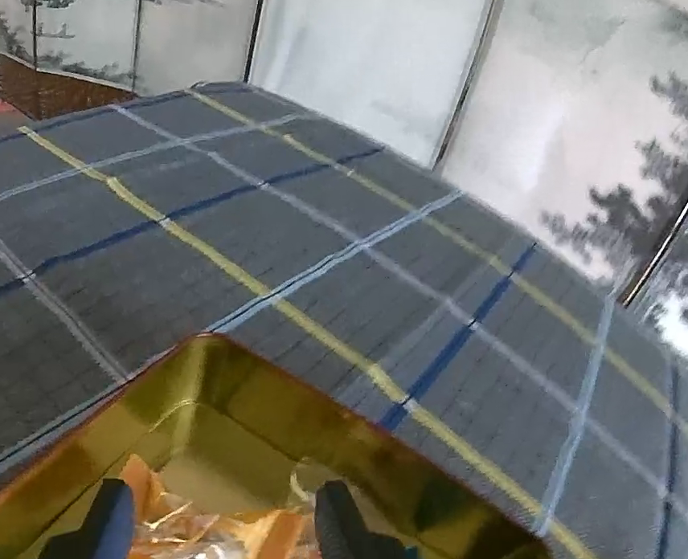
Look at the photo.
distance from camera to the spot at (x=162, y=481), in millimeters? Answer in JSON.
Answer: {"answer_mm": 181}
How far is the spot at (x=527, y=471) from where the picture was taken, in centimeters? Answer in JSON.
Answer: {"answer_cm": 25.8}
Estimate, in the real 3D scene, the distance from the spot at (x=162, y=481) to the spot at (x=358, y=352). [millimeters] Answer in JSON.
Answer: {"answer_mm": 139}
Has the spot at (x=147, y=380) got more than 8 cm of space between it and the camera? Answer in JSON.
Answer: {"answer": true}
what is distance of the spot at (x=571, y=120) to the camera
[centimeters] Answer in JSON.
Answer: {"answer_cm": 84.9}
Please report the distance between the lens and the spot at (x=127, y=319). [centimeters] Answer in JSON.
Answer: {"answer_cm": 24.7}
